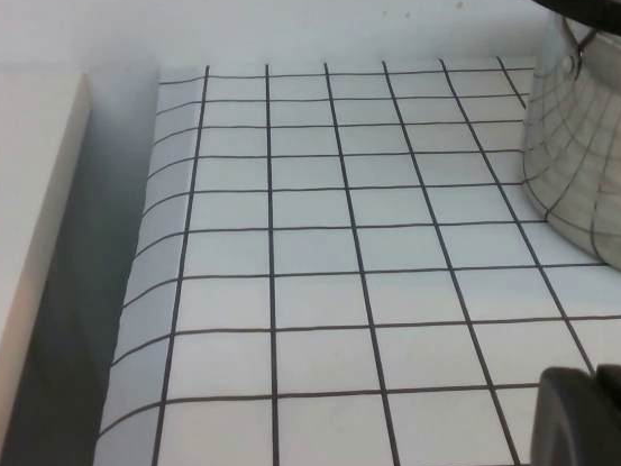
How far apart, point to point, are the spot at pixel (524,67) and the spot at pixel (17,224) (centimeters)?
approx 41.9 centimeters
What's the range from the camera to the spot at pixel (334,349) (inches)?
13.0 inches.
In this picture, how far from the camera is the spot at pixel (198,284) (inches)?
14.5 inches from the camera.
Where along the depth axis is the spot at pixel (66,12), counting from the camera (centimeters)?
56.0 centimeters from the camera.
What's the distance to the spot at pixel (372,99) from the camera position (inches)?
Around 21.2 inches.
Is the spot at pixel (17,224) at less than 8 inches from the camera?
Nope.
